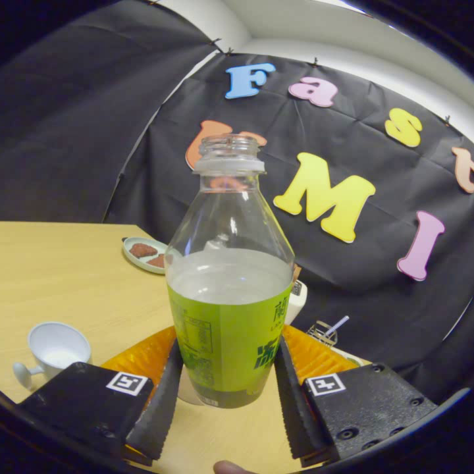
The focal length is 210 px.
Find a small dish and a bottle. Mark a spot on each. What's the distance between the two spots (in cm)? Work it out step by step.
Small dish: at (130, 241), depth ≈ 65.9 cm
Bottle: at (230, 259), depth ≈ 8.4 cm
Difference in the image plane ≈ 34.0 cm
Depth difference = 65.9 - 8.4 = 57.5 cm
Distance = √(difference in the image plane² + depth difference²) = √(34.0² + 57.5²) = 66.8 cm
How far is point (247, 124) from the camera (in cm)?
79.8
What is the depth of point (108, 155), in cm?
83.7
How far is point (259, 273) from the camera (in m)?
0.084
